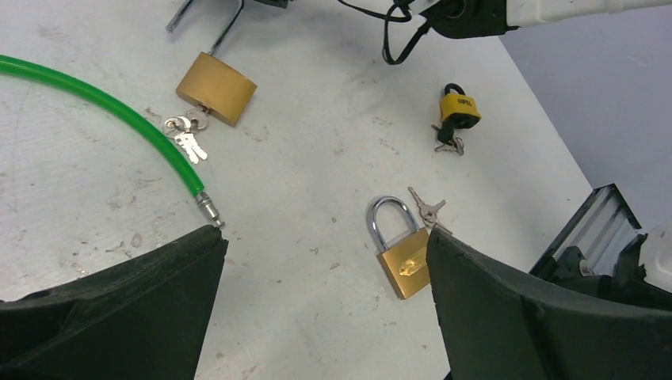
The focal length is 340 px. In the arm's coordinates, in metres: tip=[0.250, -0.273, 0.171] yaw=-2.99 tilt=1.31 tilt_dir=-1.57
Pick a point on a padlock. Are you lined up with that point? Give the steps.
Padlock: at (402, 259)
Where the gripper would land if it went straight down: (238, 278)
Gap right in the picture ≈ 0.156 m
Gap up in the picture ≈ 0.029 m
Picture right, in the arm's axes = (cos(yaw), sin(yaw)) = (cos(-2.99), sin(-2.99)) = (-0.989, -0.151)
Picture up, in the arm's axes = (-sin(yaw), cos(yaw)) = (0.151, -0.989)
Move = gap right × picture right + gap up × picture up = 0.156 × (-0.989, -0.151) + 0.029 × (0.151, -0.989) = (-0.150, -0.052) m
New position = tip + move = (0.250, -0.273) + (-0.150, -0.052) = (0.100, -0.325) m
Distance to move = √((-0.150)² + (-0.052)²) = 0.159 m
Lined up (within 0.02 m)? 0.159 ≥ 0.02, so no
